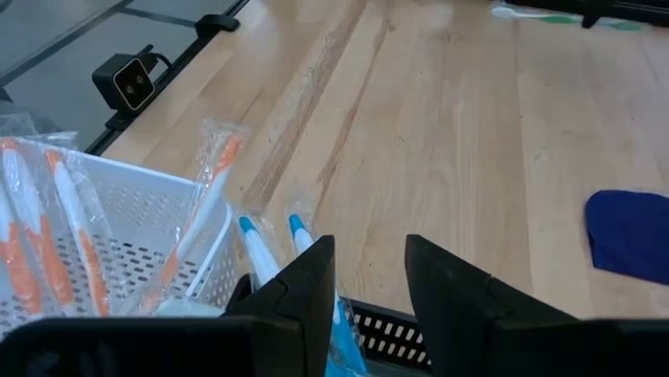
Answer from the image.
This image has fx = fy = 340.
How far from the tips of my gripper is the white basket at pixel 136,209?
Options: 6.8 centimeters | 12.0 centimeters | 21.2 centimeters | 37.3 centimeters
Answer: 21.2 centimeters
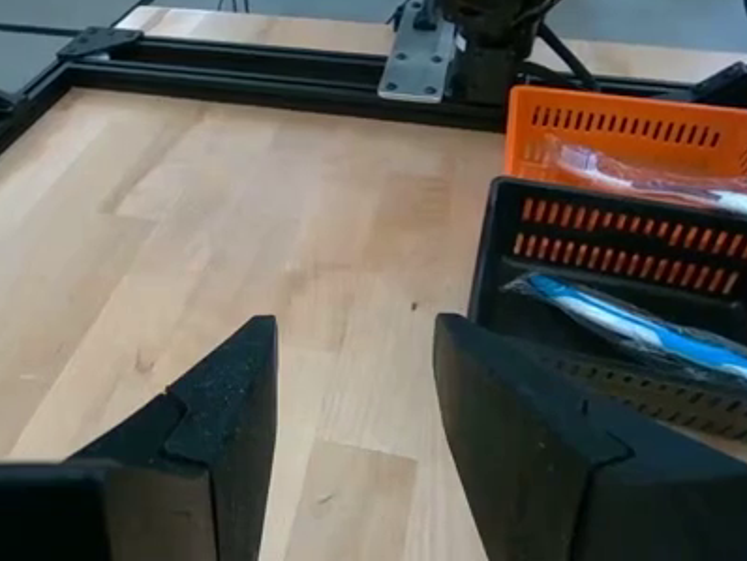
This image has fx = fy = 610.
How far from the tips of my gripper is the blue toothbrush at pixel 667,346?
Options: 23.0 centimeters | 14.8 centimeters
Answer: 23.0 centimeters
